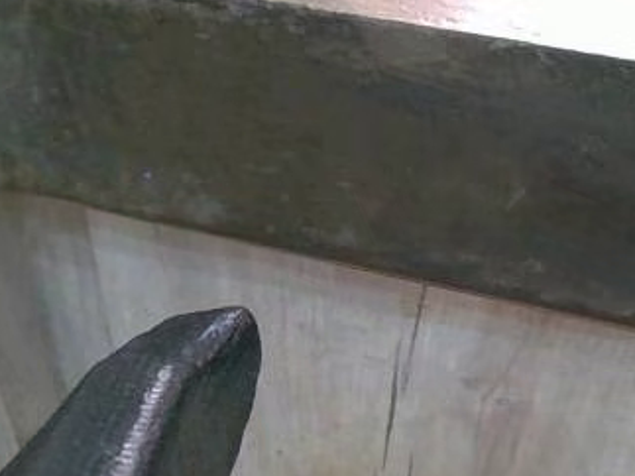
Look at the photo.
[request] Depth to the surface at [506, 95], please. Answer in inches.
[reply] 8 inches
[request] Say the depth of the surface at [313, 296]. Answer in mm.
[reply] 288 millimetres
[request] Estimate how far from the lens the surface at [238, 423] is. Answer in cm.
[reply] 10 centimetres
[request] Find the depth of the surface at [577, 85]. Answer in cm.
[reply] 19 centimetres
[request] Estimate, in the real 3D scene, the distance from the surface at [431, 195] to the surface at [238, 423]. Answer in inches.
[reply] 5 inches
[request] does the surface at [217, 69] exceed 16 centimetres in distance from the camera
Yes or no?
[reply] Yes
